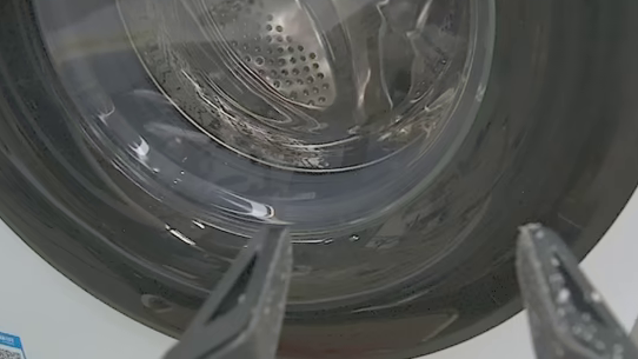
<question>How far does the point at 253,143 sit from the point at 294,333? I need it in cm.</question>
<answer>15.2 cm</answer>
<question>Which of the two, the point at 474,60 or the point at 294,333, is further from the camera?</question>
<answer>the point at 294,333</answer>
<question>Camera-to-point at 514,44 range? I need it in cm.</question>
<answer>31.6 cm</answer>
